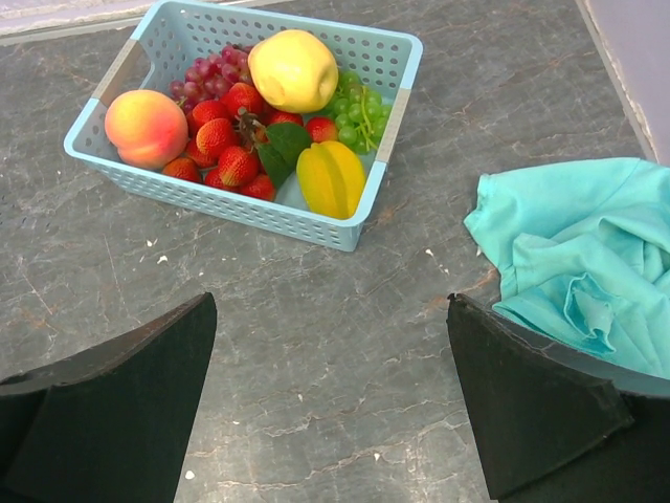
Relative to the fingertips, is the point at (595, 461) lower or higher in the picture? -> lower
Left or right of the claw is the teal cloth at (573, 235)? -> right
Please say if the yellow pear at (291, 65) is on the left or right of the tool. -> left
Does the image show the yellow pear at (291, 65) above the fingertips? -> yes
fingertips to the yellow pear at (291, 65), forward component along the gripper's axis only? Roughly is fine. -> 281 millimetres
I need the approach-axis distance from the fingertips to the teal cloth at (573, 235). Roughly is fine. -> 149 millimetres
